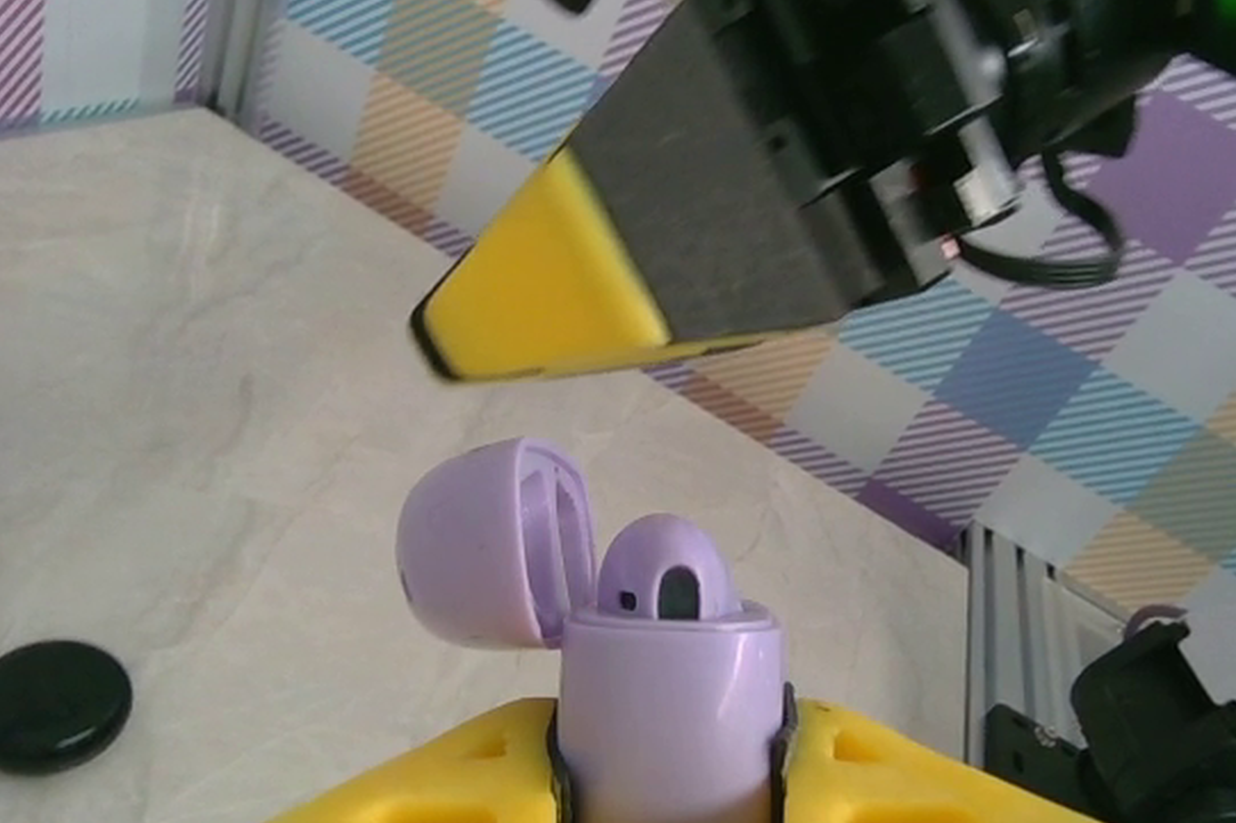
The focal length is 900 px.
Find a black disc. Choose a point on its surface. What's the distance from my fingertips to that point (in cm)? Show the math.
Where the fingertips would meet: at (674, 761), depth ~ 9.3 cm
Black disc: at (49, 705), depth ~ 30.3 cm
Ahead = object depth - fingertip depth = 30.3 - 9.3 = 21.0 cm
Right of the fingertips ~ -21.2 cm
Down from the fingertips ~ 6.2 cm
Distance = sqrt(ahead**2 + right**2 + down**2) = sqrt(21.0**2 + (-21.2)**2 + 6.2**2) = 30.5 cm
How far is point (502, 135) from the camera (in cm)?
73.1
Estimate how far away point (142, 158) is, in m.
0.620
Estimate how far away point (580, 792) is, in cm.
7.7
